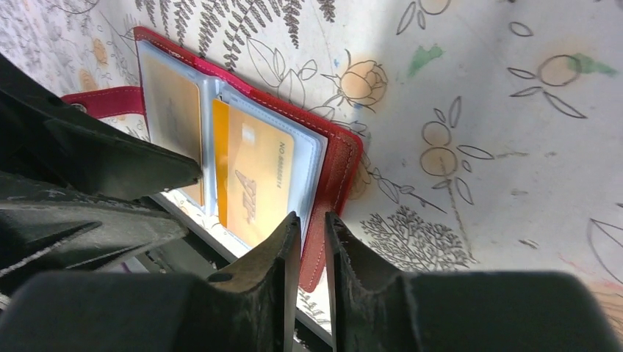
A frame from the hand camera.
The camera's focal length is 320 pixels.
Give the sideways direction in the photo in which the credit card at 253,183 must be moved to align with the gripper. right
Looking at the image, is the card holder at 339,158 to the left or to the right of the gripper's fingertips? right
